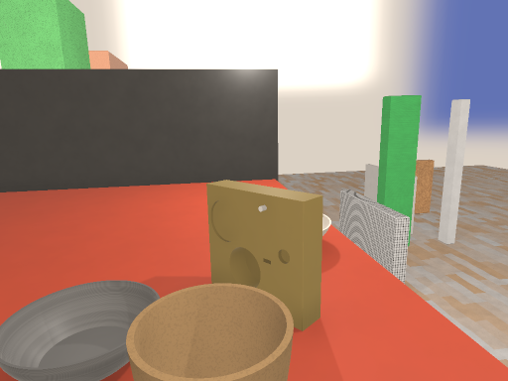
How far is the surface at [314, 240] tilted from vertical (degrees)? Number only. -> 0
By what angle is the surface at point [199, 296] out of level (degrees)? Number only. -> 86
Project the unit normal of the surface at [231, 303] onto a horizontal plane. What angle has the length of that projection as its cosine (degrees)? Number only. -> 5
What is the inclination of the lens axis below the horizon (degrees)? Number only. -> 12
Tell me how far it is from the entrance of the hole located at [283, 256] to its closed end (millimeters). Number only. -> 5
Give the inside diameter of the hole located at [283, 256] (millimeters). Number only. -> 16
